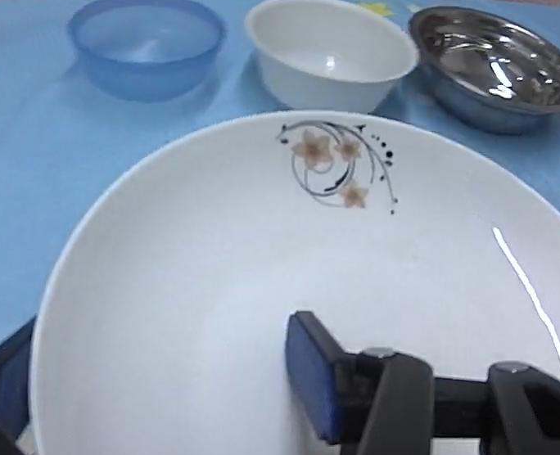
Q: Is the spot at [337, 252] nearer the camera than the spot at [63, 19], or is it the reverse?
A: spot at [337, 252]
Q: How much extra distance from the camera does the spot at [550, 57] have compared with the spot at [236, 191]? Measure in cm.
A: 27.2
Q: Where along the depth axis is the spot at [229, 284], counting from the camera? Measure in cm.
A: 17.1
Q: What distance is there between the spot at [331, 193] and the spot at [229, 284]? Measure in cm.
A: 4.5
Q: What distance separates the spot at [331, 193] from the camera? Measure in cm.
A: 19.2
Q: How far away from the viewer does the spot at [376, 309] sit? Measure in cm.
A: 18.0
